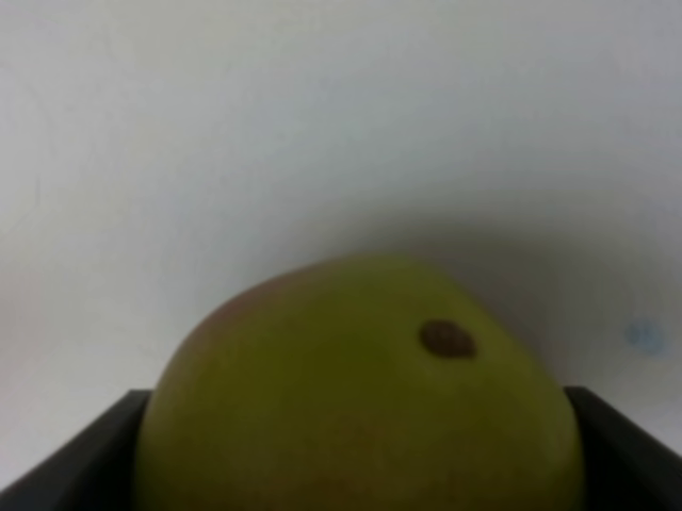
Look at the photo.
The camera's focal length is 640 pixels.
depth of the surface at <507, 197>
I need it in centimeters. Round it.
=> 13
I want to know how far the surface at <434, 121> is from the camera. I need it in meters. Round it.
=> 0.12
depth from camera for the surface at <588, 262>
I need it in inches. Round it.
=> 5
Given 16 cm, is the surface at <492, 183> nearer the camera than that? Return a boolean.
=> True
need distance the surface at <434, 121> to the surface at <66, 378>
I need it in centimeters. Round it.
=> 11
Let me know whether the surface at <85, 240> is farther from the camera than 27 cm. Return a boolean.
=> False
